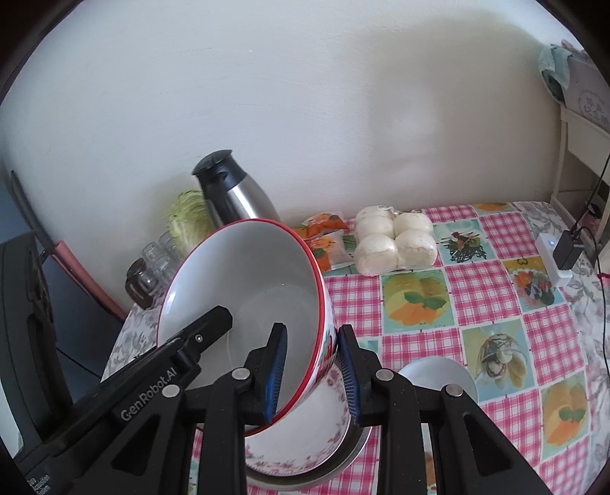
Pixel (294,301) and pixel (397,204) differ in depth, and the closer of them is pixel (294,301).
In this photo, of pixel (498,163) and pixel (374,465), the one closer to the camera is pixel (374,465).
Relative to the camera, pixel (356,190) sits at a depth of 52.6 cm.
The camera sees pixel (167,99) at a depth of 37.4 cm.
